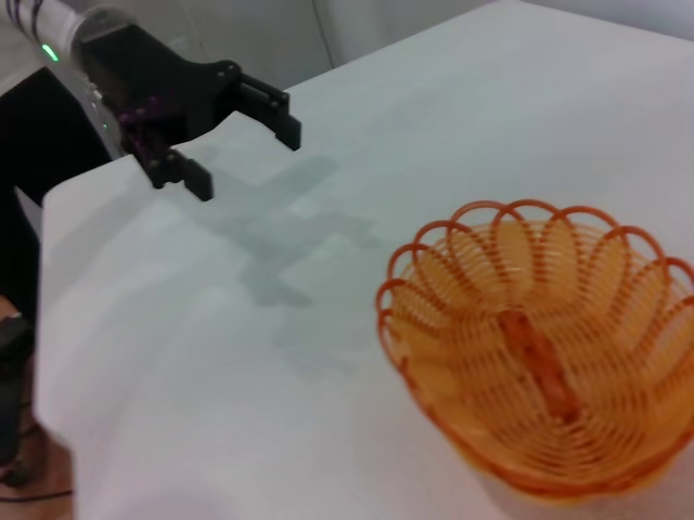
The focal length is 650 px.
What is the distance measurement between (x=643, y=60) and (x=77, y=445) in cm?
56.7

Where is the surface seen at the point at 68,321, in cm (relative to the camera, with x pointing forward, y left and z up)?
(49.7, 21.4, -4.5)

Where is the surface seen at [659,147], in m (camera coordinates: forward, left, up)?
(0.492, -0.226, 0.085)

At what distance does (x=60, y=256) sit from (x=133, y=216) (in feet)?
0.238

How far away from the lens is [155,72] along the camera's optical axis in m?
0.382

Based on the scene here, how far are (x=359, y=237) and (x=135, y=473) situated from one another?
0.225 meters

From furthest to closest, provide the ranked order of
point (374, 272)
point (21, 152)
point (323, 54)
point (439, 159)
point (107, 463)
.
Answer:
point (323, 54)
point (21, 152)
point (439, 159)
point (374, 272)
point (107, 463)

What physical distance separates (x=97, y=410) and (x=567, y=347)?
28.1 cm

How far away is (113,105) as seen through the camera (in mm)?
379

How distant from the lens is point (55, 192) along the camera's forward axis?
2.308 feet

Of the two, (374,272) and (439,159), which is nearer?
(374,272)

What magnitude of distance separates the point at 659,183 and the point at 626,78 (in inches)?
7.04

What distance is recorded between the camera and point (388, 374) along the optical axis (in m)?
0.372

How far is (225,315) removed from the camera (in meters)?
0.455

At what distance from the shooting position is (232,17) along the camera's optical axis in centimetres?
178.7

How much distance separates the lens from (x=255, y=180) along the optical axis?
2.012 feet

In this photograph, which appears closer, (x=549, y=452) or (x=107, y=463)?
(x=549, y=452)

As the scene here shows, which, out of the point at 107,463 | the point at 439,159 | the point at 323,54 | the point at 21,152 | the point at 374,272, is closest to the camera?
the point at 107,463

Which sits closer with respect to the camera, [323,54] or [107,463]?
[107,463]

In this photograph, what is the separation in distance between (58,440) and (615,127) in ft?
1.514

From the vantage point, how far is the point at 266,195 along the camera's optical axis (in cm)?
58.4

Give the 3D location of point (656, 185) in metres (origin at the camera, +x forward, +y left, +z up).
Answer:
(0.455, -0.207, 0.052)

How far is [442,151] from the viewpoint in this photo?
0.569m
